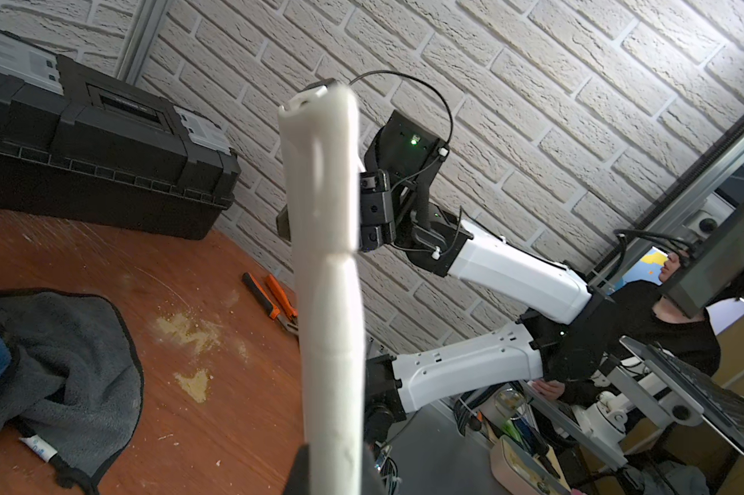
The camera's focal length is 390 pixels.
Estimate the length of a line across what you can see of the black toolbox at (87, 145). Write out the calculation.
Real size ≈ 21.9 cm
Edges: (74, 218), (102, 73)
Size in the image = √((102 - 74)² + (218 - 73)²) = 148 px
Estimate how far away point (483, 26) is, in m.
0.660
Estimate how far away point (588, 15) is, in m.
0.620
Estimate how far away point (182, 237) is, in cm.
73.8
